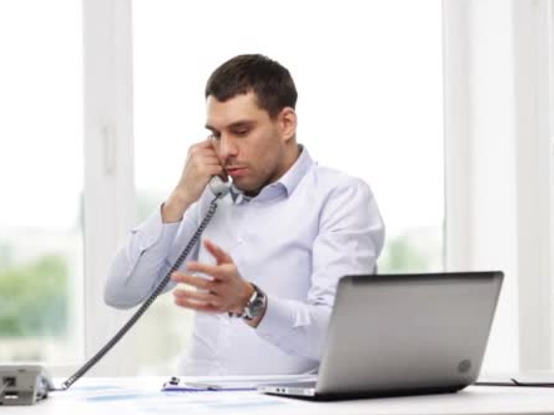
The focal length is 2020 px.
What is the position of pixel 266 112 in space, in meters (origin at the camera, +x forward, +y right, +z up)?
(4.76, -0.02, 0.22)

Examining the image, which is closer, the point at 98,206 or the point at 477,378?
the point at 477,378

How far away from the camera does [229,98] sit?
15.5ft

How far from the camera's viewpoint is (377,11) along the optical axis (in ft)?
21.1

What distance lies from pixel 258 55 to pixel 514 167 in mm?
1384

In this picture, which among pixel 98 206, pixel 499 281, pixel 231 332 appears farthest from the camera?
pixel 98 206

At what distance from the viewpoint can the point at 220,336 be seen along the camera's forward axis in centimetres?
468

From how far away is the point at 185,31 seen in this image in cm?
624

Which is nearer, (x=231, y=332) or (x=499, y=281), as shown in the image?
(x=499, y=281)

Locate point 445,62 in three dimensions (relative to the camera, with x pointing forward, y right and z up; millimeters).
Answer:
(6512, 541, 468)

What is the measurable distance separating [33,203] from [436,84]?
1.38 m

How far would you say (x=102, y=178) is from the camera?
240 inches

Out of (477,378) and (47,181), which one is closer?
(477,378)

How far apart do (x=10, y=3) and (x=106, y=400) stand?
299 centimetres

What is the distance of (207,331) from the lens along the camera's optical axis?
4.74 meters

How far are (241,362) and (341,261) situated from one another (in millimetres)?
351

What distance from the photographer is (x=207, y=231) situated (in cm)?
490

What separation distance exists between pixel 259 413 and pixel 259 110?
1.85 metres

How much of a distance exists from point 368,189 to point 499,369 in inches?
62.5

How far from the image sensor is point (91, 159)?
239 inches

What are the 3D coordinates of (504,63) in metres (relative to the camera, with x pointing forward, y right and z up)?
(6.09, 0.68, 0.43)

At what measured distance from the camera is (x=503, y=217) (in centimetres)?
613

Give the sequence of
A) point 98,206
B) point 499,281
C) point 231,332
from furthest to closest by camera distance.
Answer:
point 98,206 > point 231,332 > point 499,281
